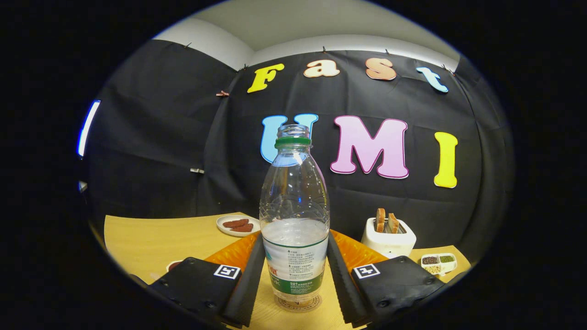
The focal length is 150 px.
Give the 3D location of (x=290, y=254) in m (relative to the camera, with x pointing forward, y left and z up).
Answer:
(0.093, 0.006, -0.070)

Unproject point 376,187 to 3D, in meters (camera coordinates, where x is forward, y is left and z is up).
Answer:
(0.550, -0.320, -0.077)

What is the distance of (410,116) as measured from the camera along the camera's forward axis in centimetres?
52.4

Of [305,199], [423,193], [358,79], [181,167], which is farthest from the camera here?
[181,167]

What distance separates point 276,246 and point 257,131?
2.809ft

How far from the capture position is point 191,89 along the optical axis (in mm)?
792

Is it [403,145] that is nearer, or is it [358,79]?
[403,145]

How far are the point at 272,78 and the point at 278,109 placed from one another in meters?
0.403

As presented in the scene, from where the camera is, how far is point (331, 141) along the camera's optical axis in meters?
0.657

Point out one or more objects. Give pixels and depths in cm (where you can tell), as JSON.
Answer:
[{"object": "coaster", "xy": [298, 303]}, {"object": "counter", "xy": [146, 243]}, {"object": "uncapped bottle", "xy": [294, 215], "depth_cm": 9.9}]

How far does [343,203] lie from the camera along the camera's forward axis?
23.32 inches

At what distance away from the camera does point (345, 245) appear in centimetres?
10.4

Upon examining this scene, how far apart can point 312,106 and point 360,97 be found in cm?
26.3

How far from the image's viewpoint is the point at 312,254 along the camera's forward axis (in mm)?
96

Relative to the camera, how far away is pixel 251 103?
0.937 metres

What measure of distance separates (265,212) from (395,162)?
23.97 inches

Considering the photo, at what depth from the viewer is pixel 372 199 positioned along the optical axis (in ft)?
1.795

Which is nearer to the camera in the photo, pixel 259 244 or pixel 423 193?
pixel 259 244
